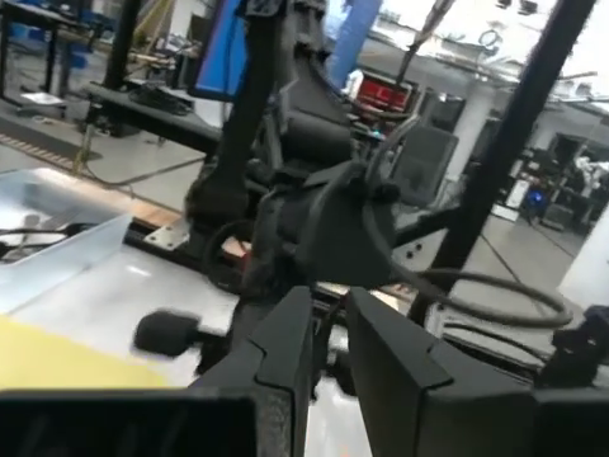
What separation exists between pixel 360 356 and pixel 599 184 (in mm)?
5543

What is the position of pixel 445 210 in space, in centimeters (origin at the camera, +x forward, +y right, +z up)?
(57.1, 19.4, 2.5)

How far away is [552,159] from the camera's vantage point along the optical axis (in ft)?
15.617

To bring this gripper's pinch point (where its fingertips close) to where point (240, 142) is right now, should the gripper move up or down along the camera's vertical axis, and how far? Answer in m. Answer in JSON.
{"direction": "up", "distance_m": 0.138}

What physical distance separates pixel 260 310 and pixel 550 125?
5.411 m

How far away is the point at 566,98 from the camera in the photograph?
4.592 metres

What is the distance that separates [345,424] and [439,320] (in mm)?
217

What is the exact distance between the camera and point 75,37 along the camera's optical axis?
12.981 ft

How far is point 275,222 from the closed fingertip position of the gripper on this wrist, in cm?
19.0

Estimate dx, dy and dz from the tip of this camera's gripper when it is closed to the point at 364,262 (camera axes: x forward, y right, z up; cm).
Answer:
(13.6, 2.9, 0.0)

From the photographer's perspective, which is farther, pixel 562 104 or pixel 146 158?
pixel 562 104

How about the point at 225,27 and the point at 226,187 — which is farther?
the point at 225,27

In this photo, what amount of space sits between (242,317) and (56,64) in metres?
4.943

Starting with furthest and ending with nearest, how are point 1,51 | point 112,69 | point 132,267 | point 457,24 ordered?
point 457,24, point 1,51, point 112,69, point 132,267

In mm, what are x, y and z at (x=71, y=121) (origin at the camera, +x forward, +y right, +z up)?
(3965, -2296, 1056)

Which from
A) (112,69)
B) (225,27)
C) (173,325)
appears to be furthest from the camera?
(112,69)

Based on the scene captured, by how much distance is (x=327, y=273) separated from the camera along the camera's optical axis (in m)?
0.236

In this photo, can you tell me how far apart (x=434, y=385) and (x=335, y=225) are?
0.597 ft

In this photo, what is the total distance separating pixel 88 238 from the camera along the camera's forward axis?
0.530 m

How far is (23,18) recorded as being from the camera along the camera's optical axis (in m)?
3.621

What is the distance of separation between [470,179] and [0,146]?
11.379 ft

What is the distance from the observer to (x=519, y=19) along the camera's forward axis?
444.8 cm

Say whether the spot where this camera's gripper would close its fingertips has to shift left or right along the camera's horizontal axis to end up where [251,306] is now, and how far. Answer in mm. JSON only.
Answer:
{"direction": "left", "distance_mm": 46}

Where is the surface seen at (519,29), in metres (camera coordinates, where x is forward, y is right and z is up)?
(4.459, 2.308, 2.134)

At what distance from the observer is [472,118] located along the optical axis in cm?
442.4

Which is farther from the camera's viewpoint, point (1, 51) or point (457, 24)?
point (457, 24)

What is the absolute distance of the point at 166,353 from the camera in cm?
28.7
